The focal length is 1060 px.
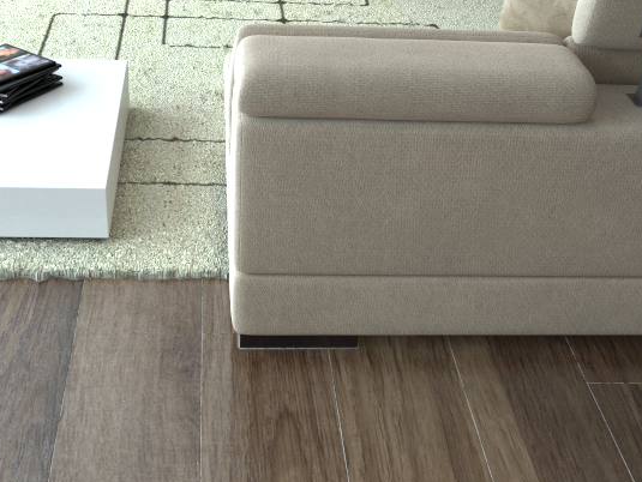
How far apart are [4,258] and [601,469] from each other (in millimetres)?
1573

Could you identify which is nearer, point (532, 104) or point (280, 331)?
point (532, 104)

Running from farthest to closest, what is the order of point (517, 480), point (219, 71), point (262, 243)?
1. point (219, 71)
2. point (262, 243)
3. point (517, 480)

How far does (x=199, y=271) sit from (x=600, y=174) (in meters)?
1.05

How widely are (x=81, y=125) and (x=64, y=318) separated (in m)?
0.73

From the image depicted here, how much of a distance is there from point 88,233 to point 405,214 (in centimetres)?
94

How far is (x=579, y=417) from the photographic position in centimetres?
237

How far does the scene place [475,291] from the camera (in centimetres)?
246

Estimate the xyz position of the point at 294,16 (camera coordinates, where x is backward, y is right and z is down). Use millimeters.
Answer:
(-4527, -110, -940)

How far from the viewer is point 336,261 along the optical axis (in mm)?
2392

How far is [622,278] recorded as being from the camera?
249 cm

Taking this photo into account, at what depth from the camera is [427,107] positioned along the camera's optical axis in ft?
7.27

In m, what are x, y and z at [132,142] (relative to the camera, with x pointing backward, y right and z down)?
(-3.37, -0.59, -0.31)

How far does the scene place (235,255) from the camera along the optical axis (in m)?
2.38

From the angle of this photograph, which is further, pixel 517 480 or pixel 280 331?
pixel 280 331

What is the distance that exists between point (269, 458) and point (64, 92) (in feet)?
5.14

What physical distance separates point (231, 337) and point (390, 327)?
0.39 metres

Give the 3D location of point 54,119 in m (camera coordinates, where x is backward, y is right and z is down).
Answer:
(-3.11, -0.77, -0.35)

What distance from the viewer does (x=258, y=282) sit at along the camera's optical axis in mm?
2402

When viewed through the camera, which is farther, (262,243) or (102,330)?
(102,330)

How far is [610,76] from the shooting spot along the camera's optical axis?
8.25 feet

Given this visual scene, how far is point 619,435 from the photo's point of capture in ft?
7.61

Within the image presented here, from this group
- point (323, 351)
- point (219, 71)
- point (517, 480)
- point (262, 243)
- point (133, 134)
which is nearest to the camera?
point (517, 480)
